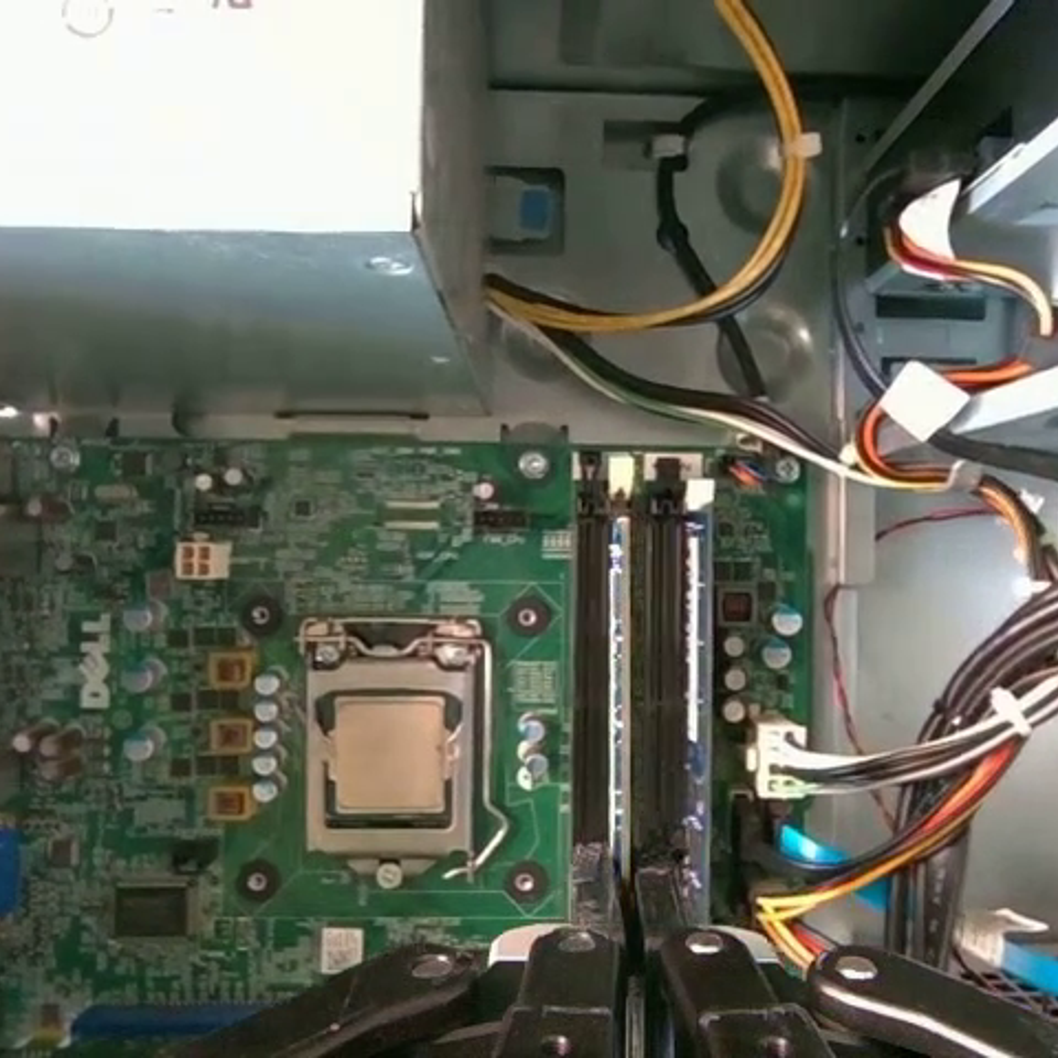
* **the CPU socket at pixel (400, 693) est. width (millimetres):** 47
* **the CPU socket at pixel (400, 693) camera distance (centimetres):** 24
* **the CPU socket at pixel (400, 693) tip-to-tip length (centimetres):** 7
